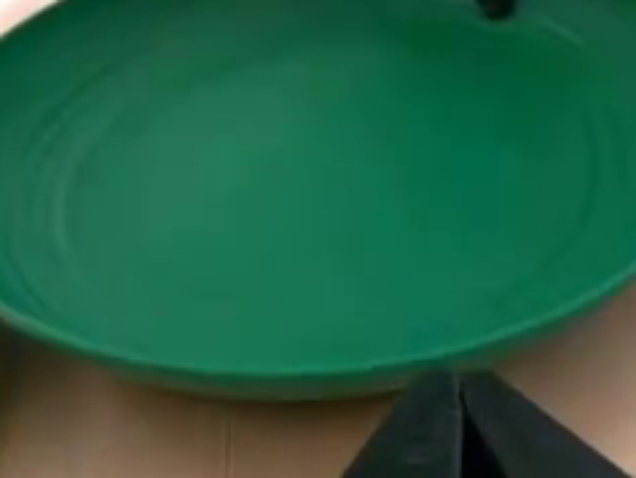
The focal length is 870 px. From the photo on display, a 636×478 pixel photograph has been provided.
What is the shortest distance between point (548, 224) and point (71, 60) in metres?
0.176

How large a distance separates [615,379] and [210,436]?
104 mm

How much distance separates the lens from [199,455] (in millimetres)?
215

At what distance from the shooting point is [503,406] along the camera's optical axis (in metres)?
0.092

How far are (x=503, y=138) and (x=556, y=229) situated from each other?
0.049 meters

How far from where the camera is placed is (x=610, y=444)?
20.3cm

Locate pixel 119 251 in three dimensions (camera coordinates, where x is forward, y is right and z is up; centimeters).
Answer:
(26.9, -5.9, -0.4)

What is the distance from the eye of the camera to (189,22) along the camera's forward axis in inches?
13.48

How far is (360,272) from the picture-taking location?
0.827 feet

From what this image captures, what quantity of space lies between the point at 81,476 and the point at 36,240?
0.081m

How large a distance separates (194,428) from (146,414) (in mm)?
14

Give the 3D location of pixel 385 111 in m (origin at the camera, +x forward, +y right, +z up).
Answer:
(0.312, 0.024, 0.044)

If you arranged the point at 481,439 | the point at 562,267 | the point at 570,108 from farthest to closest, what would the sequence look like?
the point at 570,108
the point at 562,267
the point at 481,439

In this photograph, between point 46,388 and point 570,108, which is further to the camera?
point 570,108

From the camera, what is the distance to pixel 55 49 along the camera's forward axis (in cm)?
31.5

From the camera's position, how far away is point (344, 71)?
33.2 cm

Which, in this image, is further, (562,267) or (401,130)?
(401,130)

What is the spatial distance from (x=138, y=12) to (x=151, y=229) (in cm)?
10.2

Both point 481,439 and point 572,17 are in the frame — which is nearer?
point 481,439

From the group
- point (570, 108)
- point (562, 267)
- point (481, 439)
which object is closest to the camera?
point (481, 439)

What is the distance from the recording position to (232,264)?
10.26 inches

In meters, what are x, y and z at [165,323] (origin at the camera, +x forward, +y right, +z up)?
(0.243, -0.041, -0.023)

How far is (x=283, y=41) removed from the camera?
0.345 m
